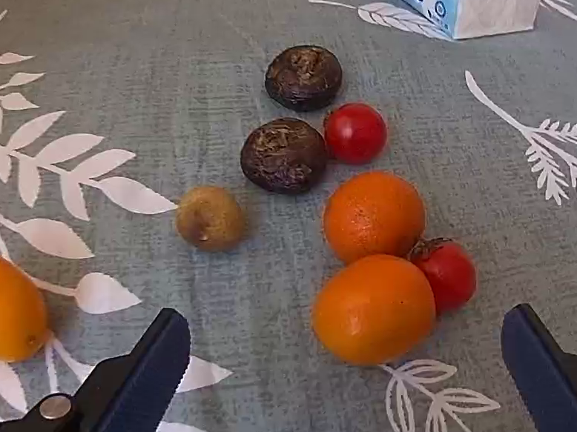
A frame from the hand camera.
required jaw opening for the brown fruit at 211,222	28mm
the brown fruit at 211,222 depth from viewpoint	168mm
